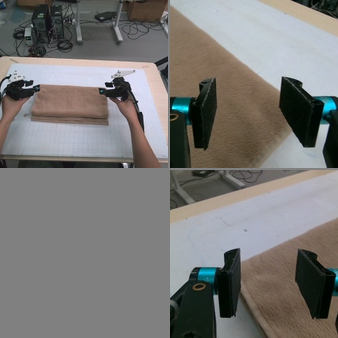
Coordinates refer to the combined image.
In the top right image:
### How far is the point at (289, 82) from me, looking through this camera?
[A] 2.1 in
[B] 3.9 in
B

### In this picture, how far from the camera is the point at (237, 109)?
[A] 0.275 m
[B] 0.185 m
B

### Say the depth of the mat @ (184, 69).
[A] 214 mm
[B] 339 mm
A

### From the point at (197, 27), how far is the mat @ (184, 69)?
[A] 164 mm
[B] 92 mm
B

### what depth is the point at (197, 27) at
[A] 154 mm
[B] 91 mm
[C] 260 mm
C

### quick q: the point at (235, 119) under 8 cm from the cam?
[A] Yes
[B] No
B

